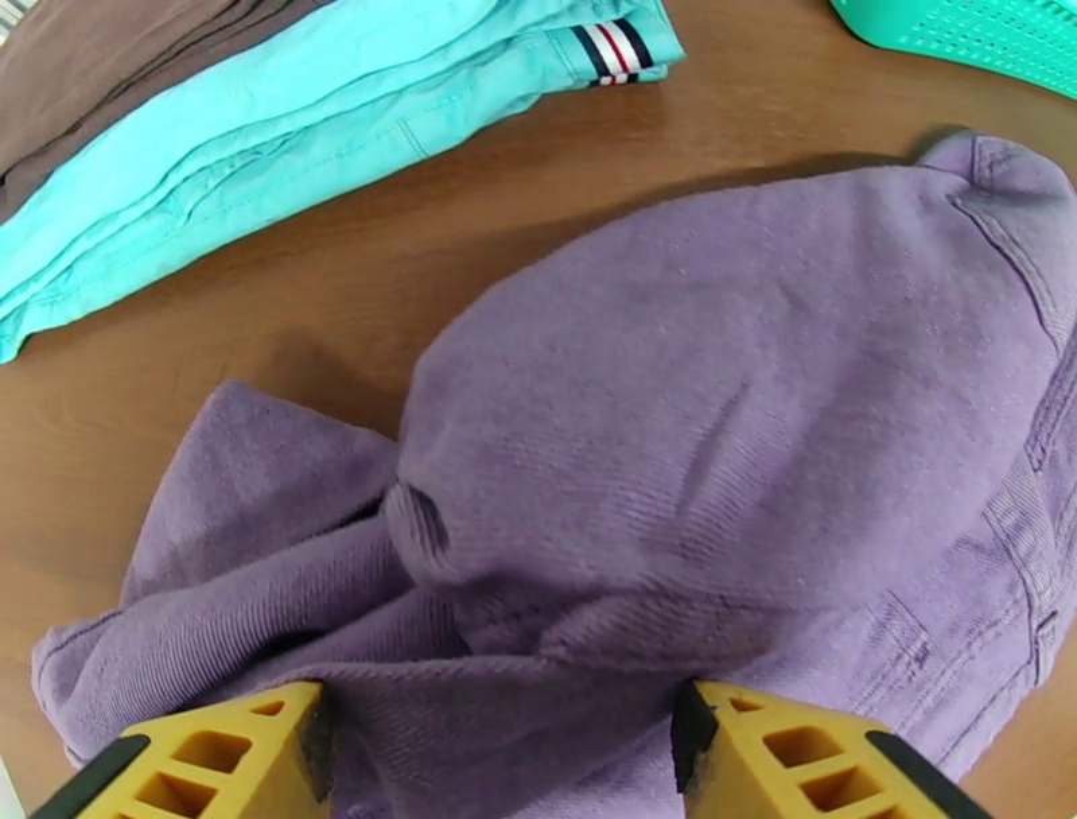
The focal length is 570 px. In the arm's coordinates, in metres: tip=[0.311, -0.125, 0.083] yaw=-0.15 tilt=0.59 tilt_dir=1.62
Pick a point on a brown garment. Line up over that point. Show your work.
Brown garment: at (140, 38)
Going straight down, the gripper lands at: (528, 704)
Error right in the image ≈ -0.164 m
Error up in the image ≈ 0.218 m
Image right, in the arm's axes = (cos(yaw), sin(yaw)) = (cos(-0.15), sin(-0.15)) = (0.989, -0.149)
Image up, in the arm's axes = (-sin(yaw), cos(yaw)) = (0.149, 0.989)
Move = error right × image right + error up × image up = -0.164 × (0.989, -0.149) + 0.218 × (0.149, 0.989) = (-0.130, 0.240) m
Goal = tip + move = (0.311, -0.125) + (-0.130, 0.240) = (0.181, 0.115) m
Distance to move = √((-0.130)² + 0.240²) = 0.273 m
Lined up before the move (within 0.02 m)? 0.273 ≥ 0.02, so no
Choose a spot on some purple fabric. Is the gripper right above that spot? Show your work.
Purple fabric: at (753, 439)
Going straight down, the gripper lands at: (528, 704)
Error right in the image ≈ 0.040 m
Error up in the image ≈ 0.047 m
Image right, in the arm's axes = (cos(yaw), sin(yaw)) = (cos(-0.15), sin(-0.15)) = (0.989, -0.149)
Image up, in the arm's axes = (-sin(yaw), cos(yaw)) = (0.149, 0.989)
Move = error right × image right + error up × image up = 0.040 × (0.989, -0.149) + 0.047 × (0.149, 0.989) = (0.047, 0.041) m
Goal = tip + move = (0.311, -0.125) + (0.047, 0.041) = (0.358, -0.084) m
Distance to move = √(0.047² + 0.041²) = 0.062 m
Lined up (within 0.02 m)? 0.062 ≥ 0.02, so no
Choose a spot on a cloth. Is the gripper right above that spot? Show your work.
Cloth: at (368, 89)
Going straight down, the gripper lands at: (528, 704)
Error right in the image ≈ -0.054 m
Error up in the image ≈ 0.161 m
Image right, in the arm's axes = (cos(yaw), sin(yaw)) = (cos(-0.15), sin(-0.15)) = (0.989, -0.149)
Image up, in the arm's axes = (-sin(yaw), cos(yaw)) = (0.149, 0.989)
Move = error right × image right + error up × image up = -0.054 × (0.989, -0.149) + 0.161 × (0.149, 0.989) = (-0.029, 0.167) m
Goal = tip + move = (0.311, -0.125) + (-0.029, 0.167) = (0.282, 0.042) m
Distance to move = √((-0.029)² + 0.167²) = 0.169 m
Lined up (within 0.02 m)? 0.169 ≥ 0.02, so no
